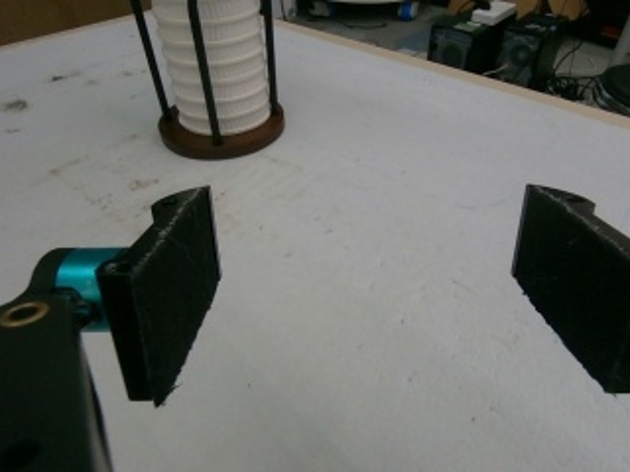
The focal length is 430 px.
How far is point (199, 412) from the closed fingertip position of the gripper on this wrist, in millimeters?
124

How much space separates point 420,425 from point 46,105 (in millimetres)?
440

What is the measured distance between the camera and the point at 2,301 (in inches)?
9.47

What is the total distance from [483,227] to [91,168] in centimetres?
29.3

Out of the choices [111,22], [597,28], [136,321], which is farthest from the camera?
[597,28]

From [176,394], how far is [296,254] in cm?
10.2

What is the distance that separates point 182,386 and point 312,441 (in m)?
0.066

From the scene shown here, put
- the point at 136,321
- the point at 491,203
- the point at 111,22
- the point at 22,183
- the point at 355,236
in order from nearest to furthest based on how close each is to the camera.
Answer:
1. the point at 136,321
2. the point at 355,236
3. the point at 491,203
4. the point at 22,183
5. the point at 111,22

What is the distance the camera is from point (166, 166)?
1.109ft

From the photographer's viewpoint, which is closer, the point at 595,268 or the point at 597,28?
the point at 595,268

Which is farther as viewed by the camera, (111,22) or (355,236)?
(111,22)

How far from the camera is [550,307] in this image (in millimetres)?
94

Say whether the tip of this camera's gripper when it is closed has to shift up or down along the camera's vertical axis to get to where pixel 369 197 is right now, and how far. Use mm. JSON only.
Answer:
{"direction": "up", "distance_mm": 33}

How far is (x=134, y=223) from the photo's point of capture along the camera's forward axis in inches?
11.29

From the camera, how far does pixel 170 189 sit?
12.37 inches

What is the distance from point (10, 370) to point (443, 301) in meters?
0.208

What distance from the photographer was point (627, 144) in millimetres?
348

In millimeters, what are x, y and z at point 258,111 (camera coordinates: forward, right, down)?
(353, -45, -103)

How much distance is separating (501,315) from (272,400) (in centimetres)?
12.6

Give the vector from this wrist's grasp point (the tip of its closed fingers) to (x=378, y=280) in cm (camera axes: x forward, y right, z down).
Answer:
(13.3, 2.3, 1.9)

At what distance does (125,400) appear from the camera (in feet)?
0.643

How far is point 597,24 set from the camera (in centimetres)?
228.4

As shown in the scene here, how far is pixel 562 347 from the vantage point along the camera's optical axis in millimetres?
209

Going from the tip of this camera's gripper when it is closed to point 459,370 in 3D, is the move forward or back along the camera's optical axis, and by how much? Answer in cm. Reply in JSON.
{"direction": "forward", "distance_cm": 9.0}

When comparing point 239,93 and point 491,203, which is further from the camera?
point 239,93

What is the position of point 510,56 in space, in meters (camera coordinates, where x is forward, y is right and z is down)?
(1.563, 0.735, -0.676)

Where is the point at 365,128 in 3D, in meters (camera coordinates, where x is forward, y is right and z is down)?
(0.375, 0.045, -0.094)
